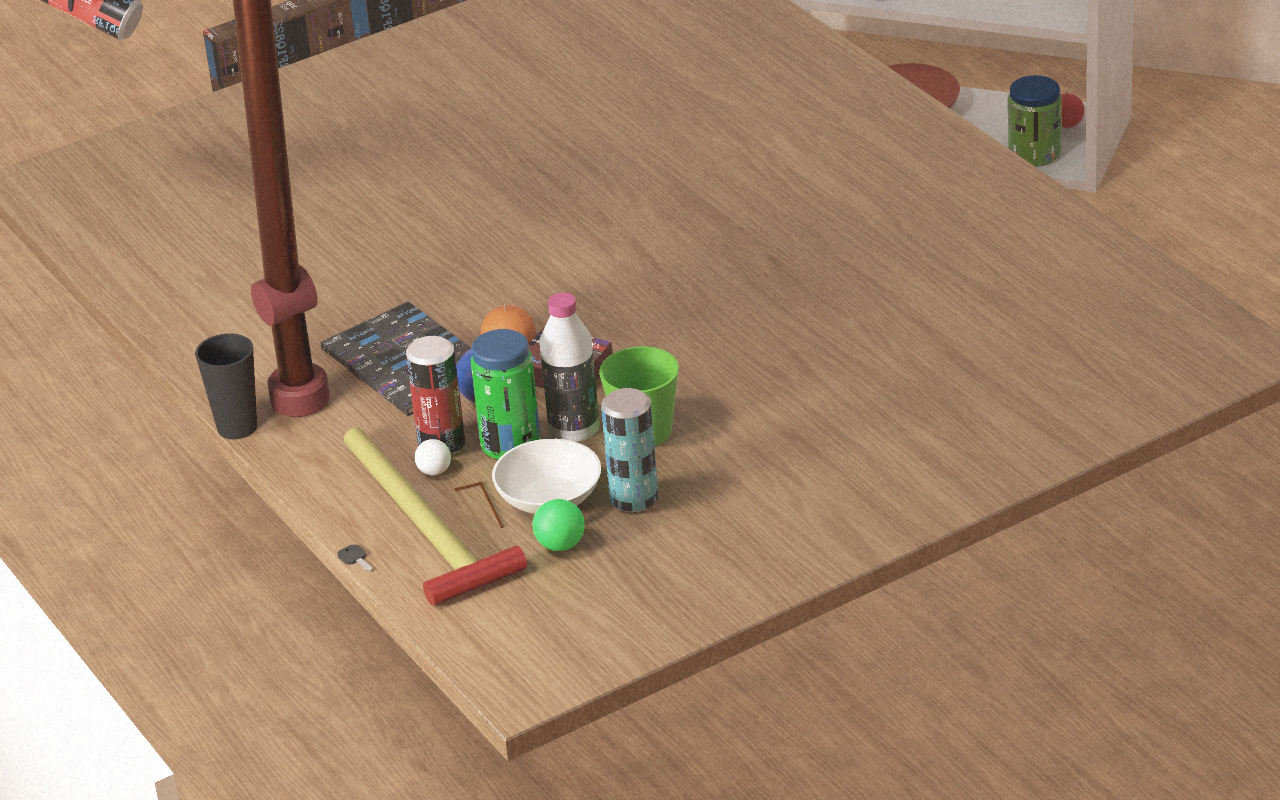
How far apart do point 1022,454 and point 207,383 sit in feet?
2.97

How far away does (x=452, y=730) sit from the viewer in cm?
463.3

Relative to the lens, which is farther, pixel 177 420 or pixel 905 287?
pixel 177 420

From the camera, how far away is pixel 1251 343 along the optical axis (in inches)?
152.17

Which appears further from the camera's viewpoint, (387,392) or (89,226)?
(89,226)

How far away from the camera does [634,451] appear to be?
3635 mm

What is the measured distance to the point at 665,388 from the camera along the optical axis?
373.3 centimetres

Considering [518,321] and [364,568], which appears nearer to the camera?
[364,568]

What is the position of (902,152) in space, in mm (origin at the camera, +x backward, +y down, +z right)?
(-4245, -308, 326)

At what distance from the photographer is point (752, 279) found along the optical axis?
4.04m

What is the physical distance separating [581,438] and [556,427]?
0.03 metres

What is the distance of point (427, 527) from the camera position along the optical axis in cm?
365.7

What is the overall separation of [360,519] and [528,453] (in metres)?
0.20

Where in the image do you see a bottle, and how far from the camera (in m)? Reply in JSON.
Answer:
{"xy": [568, 372], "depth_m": 3.744}

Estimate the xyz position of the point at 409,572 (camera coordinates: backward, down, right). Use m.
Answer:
(-3.630, 0.183, -0.245)

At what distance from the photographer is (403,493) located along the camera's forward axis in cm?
370.4

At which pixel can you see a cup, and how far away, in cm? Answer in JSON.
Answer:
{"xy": [646, 378], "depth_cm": 380.6}

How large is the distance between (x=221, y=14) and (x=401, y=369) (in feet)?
8.28

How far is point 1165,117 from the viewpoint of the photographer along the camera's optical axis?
5.79 meters
